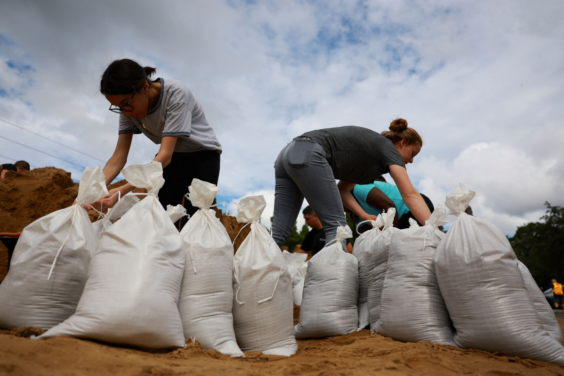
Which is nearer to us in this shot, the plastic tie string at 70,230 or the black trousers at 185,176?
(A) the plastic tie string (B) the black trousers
A
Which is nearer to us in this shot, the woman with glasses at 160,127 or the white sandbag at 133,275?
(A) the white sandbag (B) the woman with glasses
A
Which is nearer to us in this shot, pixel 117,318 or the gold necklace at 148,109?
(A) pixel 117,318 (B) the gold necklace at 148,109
A
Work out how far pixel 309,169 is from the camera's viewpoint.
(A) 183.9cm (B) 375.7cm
A
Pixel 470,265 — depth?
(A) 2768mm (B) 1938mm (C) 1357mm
C
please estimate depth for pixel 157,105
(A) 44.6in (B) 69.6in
B
